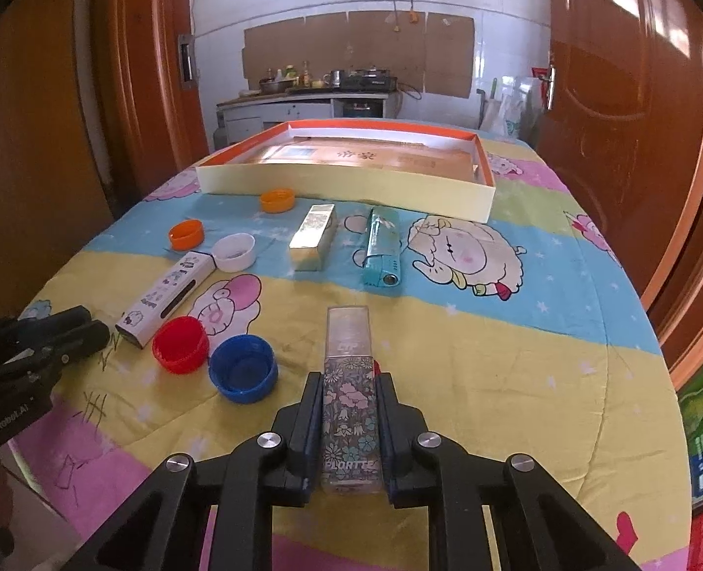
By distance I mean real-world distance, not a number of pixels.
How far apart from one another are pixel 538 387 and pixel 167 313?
206mm

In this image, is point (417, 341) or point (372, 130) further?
point (372, 130)

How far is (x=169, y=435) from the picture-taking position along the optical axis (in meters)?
0.10

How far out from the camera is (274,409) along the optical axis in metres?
0.12

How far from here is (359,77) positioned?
5.008 feet

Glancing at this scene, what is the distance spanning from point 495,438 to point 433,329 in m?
0.06

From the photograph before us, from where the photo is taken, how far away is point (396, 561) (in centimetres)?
6.9

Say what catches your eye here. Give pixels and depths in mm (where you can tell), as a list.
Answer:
- red cap [181,346]: 141 mm
- clear floral-printed box [351,409]
- blue cap [243,368]: 130 mm

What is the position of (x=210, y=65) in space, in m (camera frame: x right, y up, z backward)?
(-1.265, 2.016, -1.990)

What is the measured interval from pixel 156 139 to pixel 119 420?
0.39 m

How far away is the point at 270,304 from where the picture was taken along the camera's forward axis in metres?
0.17

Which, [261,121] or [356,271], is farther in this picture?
[261,121]

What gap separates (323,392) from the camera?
0.10 m

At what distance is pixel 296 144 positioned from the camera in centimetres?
39.4

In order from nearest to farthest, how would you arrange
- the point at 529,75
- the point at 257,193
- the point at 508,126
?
the point at 257,193 < the point at 508,126 < the point at 529,75

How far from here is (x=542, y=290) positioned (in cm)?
17.1

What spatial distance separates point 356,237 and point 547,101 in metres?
1.14

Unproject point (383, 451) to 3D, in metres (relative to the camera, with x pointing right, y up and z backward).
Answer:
(0.009, -0.047, -0.076)
